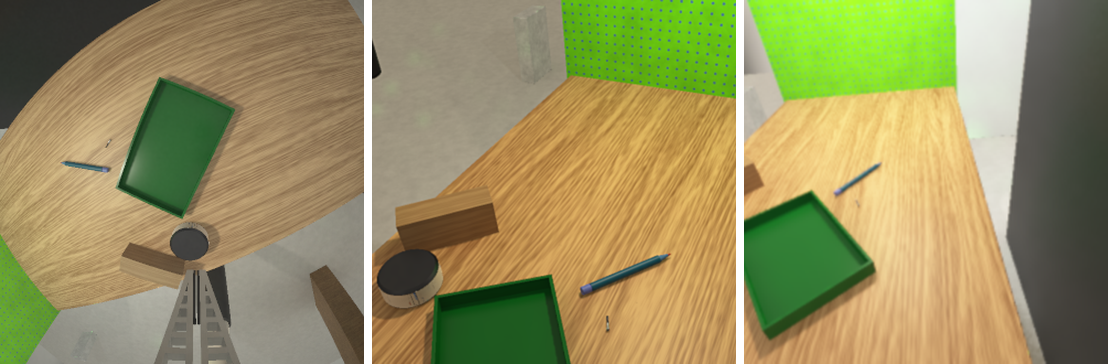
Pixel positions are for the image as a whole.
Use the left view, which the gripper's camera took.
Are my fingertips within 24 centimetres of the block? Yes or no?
No.
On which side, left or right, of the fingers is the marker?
Left.
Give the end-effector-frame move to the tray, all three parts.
4.6 centimetres to the left, then 2.1 centimetres up, then 29.8 centimetres forward.
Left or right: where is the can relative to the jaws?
Left.
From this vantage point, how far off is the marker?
About 39.9 centimetres.
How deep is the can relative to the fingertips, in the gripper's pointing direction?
About 23.7 centimetres.
